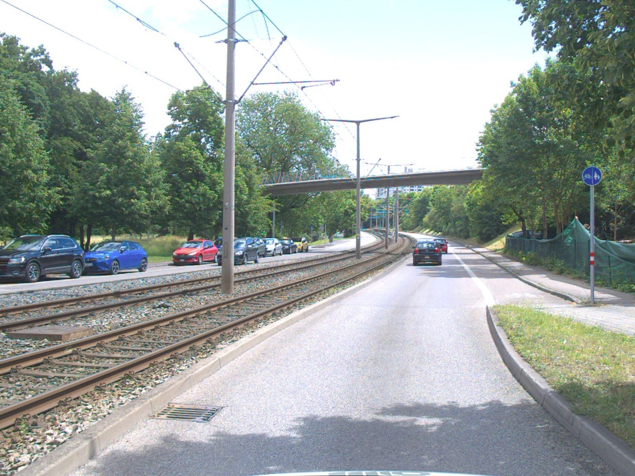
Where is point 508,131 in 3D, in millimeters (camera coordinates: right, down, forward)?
(9160, -4891, 30294)

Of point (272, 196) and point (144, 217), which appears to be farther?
point (272, 196)

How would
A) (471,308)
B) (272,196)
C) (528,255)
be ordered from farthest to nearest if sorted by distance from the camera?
(272,196) > (528,255) > (471,308)

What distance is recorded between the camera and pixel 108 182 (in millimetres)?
36062

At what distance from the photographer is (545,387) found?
6.22 meters

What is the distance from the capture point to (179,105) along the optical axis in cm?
4655

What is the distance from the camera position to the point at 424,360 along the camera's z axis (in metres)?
8.06

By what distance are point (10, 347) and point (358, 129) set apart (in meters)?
40.7

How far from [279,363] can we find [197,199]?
3876 cm

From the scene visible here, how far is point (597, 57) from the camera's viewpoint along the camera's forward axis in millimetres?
5016

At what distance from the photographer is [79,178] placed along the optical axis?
148ft

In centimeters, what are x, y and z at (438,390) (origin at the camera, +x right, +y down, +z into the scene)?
(123, 147, 646)

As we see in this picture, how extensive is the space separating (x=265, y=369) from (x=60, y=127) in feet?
148

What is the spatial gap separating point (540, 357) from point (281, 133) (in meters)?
67.4

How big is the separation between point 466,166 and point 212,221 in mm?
30728

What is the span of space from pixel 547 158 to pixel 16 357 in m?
27.8

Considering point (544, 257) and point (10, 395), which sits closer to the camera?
point (10, 395)

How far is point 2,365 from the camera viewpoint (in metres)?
7.93

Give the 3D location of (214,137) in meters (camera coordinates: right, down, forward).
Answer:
(-8.01, -7.49, 50.41)

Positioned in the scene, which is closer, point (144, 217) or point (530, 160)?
point (530, 160)

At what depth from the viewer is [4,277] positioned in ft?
74.5

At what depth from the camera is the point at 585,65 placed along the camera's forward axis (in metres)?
5.21

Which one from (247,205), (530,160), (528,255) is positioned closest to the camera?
(530,160)
